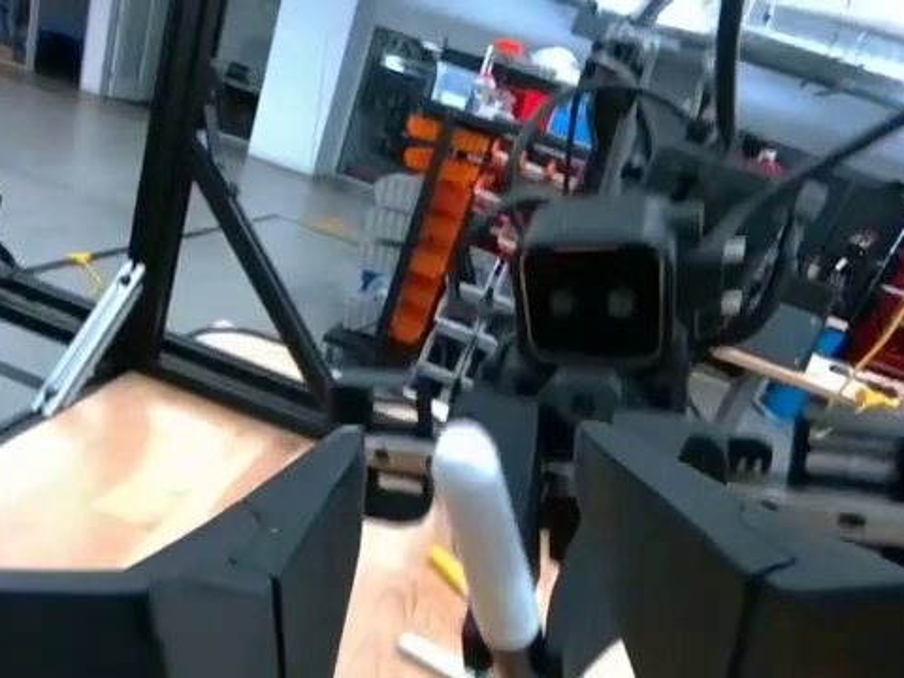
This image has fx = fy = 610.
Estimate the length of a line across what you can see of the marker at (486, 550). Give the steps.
Physical span ≈ 1.2 cm
Edges: (461, 557), (520, 541)
Apparent span = √((520 - 461)² + (557 - 541)²) = 61 px
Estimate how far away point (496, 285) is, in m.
2.143
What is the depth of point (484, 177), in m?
2.322
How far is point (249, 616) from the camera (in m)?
0.051
